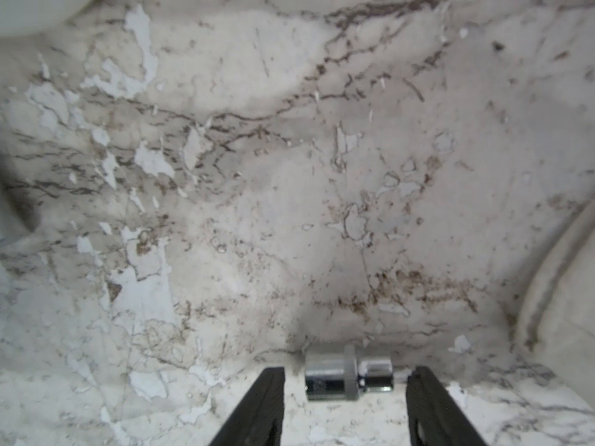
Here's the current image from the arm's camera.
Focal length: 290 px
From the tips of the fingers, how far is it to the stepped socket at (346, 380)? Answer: About 0.005 m straight-line.
